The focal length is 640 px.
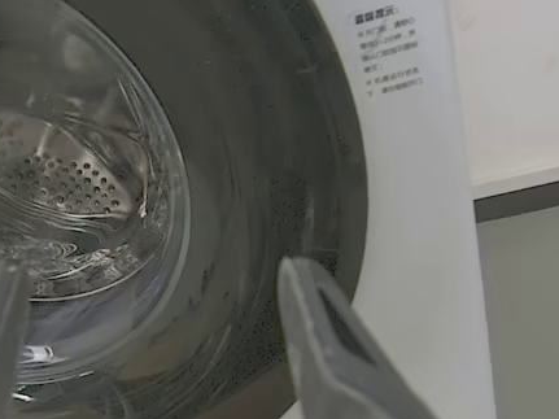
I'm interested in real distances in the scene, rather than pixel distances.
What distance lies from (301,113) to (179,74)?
6.8cm

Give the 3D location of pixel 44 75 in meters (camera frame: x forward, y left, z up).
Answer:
(0.395, 0.149, 0.086)

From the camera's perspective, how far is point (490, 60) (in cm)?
97.1

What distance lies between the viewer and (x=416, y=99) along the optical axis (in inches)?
14.92

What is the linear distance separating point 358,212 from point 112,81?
0.537 feet

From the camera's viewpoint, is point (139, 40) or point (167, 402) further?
point (167, 402)

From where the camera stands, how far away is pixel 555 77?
0.987m

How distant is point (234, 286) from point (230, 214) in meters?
0.049

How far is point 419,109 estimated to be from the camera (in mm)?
381

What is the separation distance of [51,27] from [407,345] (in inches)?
12.23

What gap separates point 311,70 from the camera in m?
0.327

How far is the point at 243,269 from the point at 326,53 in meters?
0.141

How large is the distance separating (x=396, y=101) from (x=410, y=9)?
0.159 feet

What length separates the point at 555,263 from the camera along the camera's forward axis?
0.966m

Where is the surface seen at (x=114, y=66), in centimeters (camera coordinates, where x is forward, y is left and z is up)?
(37.0, 9.6, 8.4)

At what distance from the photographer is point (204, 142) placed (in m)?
0.363

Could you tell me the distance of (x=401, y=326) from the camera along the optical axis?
0.450m

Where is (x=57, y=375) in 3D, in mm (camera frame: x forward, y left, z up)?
(471, 170, -129)

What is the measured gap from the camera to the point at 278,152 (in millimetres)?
353
